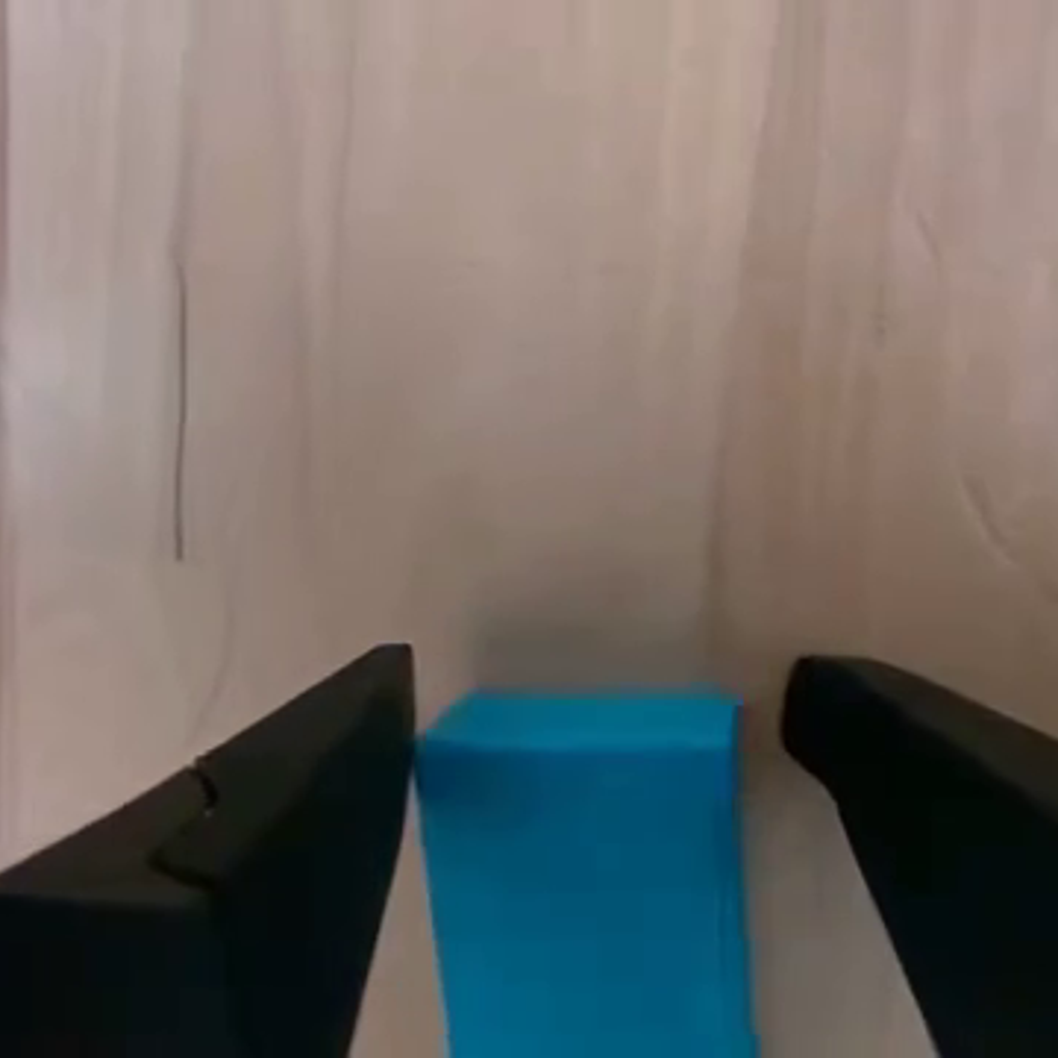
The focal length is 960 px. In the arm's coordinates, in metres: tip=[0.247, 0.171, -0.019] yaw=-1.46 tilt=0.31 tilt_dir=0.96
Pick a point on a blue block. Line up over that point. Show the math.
Blue block: at (586, 865)
Where the gripper would land: (637, 683)
Offset right in the picture ≈ -0.001 m
Offset up in the picture ≈ -0.010 m
Picture right, in the arm's axes = (cos(yaw), sin(yaw)) = (cos(-1.46), sin(-1.46)) = (0.111, -0.994)
Picture up, in the arm's axes = (-sin(yaw), cos(yaw)) = (0.994, 0.111)
Move = offset right · picture right + offset up · picture up = -0.001 · (0.111, -0.994) + (-0.010) · (0.994, 0.111) = (-0.010, 0.000) m
Goal = tip + move = (0.247, 0.171) + (-0.010, 0.000) = (0.237, 0.171) m
Length of the move = √((-0.010)² + 0.000²) = 0.010 m
Lined up already (within 0.02 m)? 0.010 < 0.02, so yes
